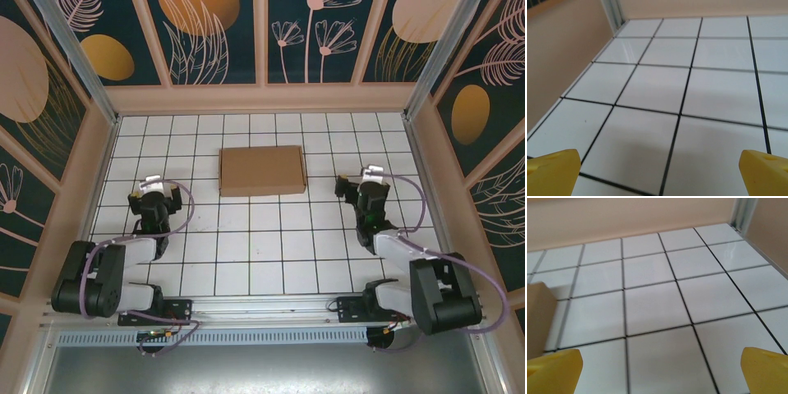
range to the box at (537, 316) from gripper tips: 22.3 cm
